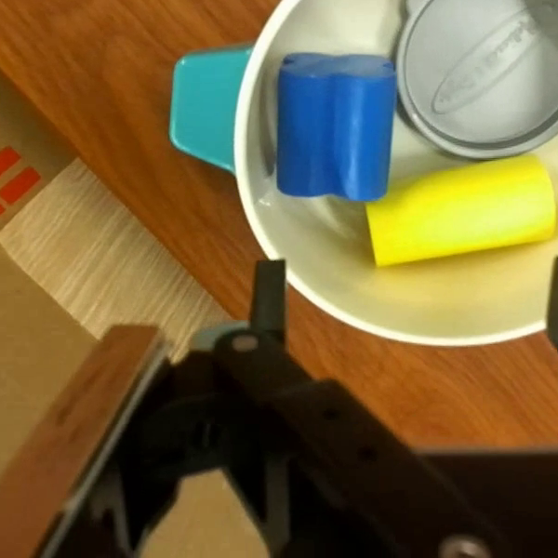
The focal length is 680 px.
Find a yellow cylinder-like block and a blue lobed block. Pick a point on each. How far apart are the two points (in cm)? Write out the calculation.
Yellow cylinder-like block: at (479, 205), depth ~ 22.5 cm
Blue lobed block: at (335, 86), depth ~ 20.2 cm
Gap in the image plane ~ 6.0 cm
Depth gap = 22.5 - 20.2 = 2.3 cm
Total distance = sqrt(gap in the image plane**2 + depth gap**2) = sqrt(6.0**2 + 2.3**2) = 6.4 cm
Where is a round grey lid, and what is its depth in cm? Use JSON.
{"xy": [500, 40], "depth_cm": 22.8}
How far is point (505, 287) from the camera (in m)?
0.222
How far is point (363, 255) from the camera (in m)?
0.246
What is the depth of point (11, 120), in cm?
27.8
